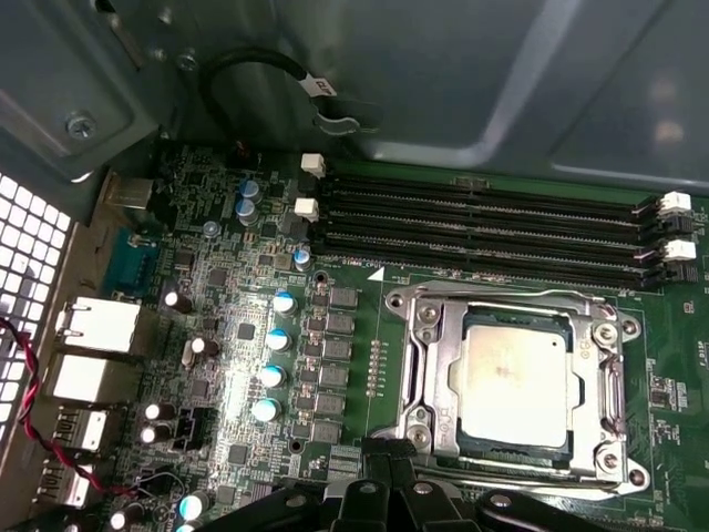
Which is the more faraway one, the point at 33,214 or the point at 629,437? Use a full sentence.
Between the point at 33,214 and the point at 629,437, the greater distance from the camera belongs to the point at 629,437.
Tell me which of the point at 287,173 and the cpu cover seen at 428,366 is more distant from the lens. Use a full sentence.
Between the point at 287,173 and the cpu cover seen at 428,366, the greater distance from the camera belongs to the point at 287,173.
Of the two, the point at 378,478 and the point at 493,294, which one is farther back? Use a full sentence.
For the point at 378,478 versus the point at 493,294, the deeper object is the point at 493,294.
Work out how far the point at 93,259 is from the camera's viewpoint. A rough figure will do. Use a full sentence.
Looking through the camera, the point at 93,259 is about 16 cm away.
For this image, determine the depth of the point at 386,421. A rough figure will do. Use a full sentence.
In camera coordinates, the point at 386,421 has a depth of 17 cm.
